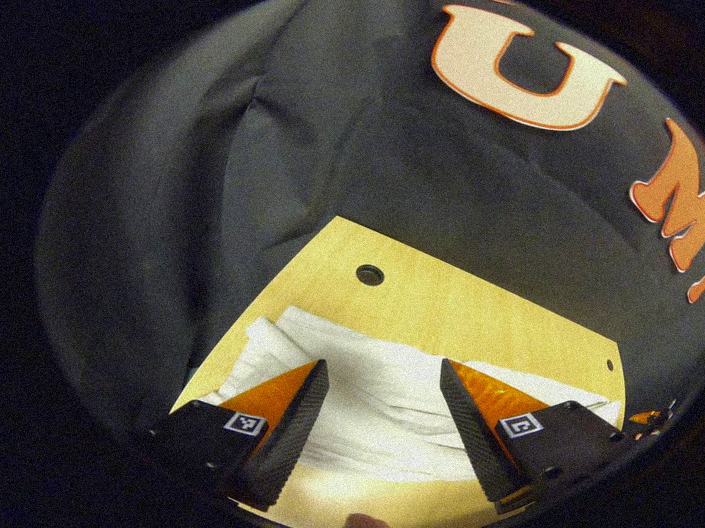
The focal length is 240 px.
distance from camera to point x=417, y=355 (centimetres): 31
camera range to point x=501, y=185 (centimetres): 32
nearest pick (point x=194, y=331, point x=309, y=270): point x=309, y=270
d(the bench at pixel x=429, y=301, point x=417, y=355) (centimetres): 13
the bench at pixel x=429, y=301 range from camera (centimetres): 40
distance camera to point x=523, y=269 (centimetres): 41
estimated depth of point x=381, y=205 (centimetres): 46
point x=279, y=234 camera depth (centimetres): 49
